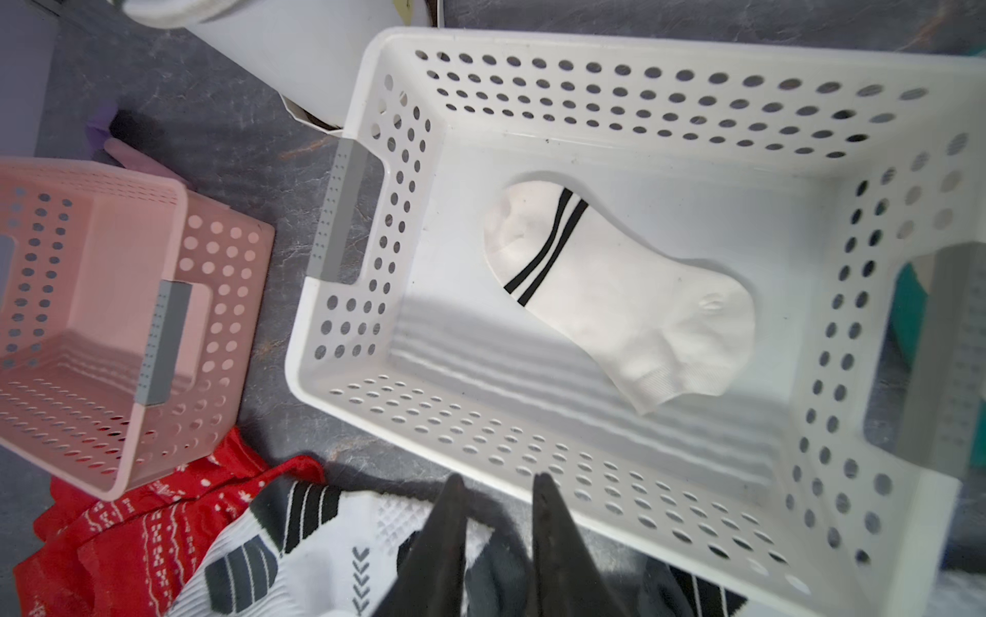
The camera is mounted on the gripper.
**If a hand at the photo's centre retreats from the white sock at (659,318), does it go right or left?**
left

**Would you agree or disagree with calling it a mistake to say the white sock at (659,318) is right of the gripper from the camera's view?**
disagree

